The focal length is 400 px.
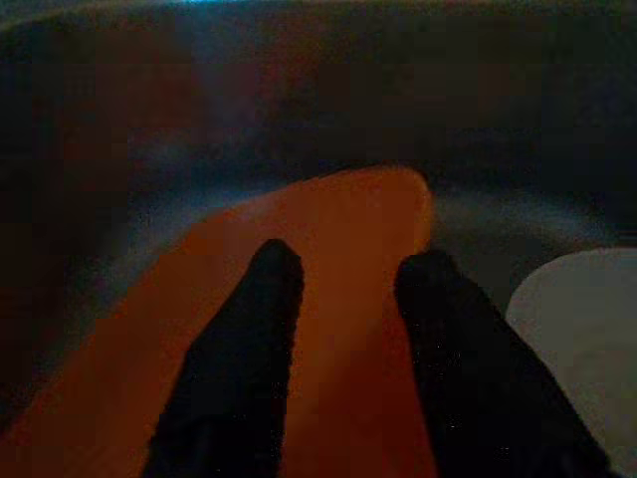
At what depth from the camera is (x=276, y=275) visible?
0.274 ft

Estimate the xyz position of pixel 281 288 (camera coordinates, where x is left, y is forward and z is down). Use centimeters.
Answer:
(0.8, 8.0, 1.1)

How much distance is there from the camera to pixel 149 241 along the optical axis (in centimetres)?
29.0

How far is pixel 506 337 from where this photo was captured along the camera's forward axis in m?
0.065

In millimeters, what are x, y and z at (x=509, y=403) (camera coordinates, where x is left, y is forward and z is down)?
(-28, 58, 25)

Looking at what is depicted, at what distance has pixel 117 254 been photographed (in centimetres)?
28.1

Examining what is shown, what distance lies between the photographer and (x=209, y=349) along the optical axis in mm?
63

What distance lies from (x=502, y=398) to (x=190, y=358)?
0.157 ft

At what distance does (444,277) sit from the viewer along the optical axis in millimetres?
83

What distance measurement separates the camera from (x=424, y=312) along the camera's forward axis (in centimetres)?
7.9

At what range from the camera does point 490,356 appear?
63 mm

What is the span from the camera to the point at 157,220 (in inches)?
11.68

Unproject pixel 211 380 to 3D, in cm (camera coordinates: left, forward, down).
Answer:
(1.6, 5.9, 2.2)
